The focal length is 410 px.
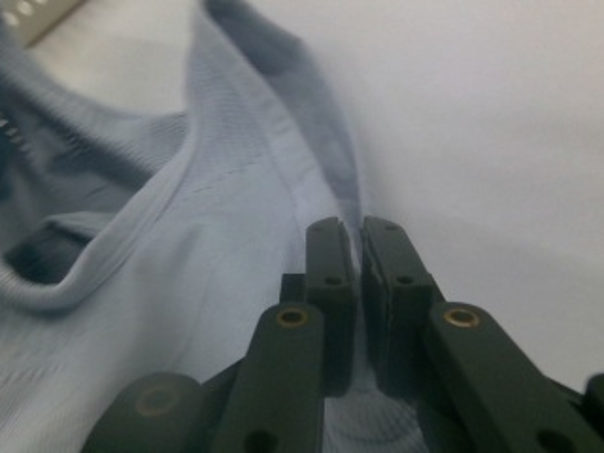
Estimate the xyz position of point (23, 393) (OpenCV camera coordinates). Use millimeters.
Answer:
(-99, 59, 148)

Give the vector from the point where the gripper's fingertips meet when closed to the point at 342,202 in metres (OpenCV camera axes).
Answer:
(0.003, -0.015, 0.045)

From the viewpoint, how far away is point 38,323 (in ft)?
0.542

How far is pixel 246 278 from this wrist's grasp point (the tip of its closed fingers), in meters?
0.051

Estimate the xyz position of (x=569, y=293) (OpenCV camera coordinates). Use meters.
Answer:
(0.083, 0.021, 0.125)

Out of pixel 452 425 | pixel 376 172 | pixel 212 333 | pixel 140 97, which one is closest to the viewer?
pixel 452 425

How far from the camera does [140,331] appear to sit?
0.491 ft

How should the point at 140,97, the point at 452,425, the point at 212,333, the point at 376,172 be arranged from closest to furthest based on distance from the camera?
1. the point at 452,425
2. the point at 212,333
3. the point at 376,172
4. the point at 140,97

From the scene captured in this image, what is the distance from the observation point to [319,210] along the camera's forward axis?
139 millimetres

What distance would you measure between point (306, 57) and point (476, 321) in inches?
6.52

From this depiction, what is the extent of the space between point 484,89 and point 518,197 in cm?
5.7

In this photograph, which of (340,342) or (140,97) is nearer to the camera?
(340,342)

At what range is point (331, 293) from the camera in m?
0.076

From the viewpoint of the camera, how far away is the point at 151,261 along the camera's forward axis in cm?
16.5

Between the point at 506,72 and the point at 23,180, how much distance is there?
228mm

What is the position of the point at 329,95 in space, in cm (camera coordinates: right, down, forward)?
(1.3, -6.0, 18.6)

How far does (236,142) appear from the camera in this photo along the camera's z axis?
17.4 centimetres

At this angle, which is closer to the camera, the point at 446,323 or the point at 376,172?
the point at 446,323

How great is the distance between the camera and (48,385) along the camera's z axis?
0.147m

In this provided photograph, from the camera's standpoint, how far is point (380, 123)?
0.185 m

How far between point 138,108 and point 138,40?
0.255ft

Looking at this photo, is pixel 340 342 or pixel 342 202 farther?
pixel 342 202

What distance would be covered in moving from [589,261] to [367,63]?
13.7cm

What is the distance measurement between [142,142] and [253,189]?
0.069m

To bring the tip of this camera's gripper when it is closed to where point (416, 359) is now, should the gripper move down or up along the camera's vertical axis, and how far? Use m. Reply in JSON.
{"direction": "down", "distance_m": 0.019}

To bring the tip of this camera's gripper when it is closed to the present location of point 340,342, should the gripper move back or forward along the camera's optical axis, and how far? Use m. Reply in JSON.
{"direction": "back", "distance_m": 0.036}

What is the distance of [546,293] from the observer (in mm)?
127
